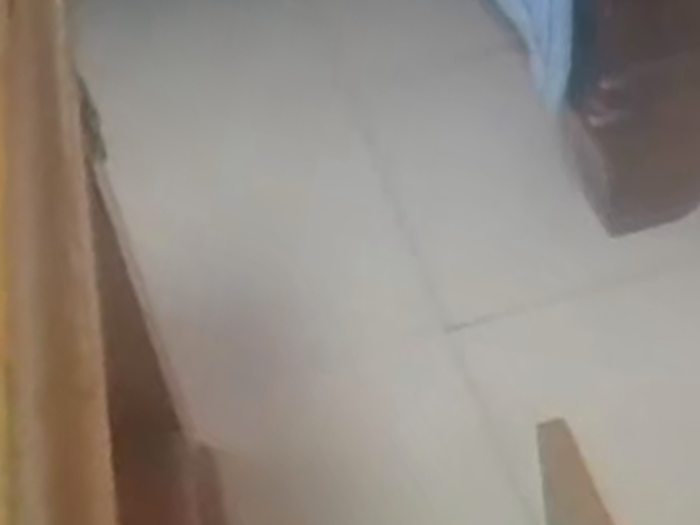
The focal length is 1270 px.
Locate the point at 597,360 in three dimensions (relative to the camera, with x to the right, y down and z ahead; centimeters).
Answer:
(23.0, 9.1, 116.4)

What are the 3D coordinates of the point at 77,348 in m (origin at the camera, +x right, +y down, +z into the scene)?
(-0.093, 0.030, 0.472)

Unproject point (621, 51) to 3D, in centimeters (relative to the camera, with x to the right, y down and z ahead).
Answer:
(24.1, -18.7, 110.2)

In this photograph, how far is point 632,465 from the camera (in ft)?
3.978

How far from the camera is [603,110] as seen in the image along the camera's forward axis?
1.134 meters

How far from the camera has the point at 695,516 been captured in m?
1.236

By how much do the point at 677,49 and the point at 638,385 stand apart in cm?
31.4

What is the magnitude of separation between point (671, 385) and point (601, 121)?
258 mm

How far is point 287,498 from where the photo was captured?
3.407 feet

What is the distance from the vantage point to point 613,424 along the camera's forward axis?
3.932 feet

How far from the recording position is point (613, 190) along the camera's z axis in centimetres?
120.3

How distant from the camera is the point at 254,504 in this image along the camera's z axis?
103.0cm

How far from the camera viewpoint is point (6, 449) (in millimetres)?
354

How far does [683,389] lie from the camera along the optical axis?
1.169 metres
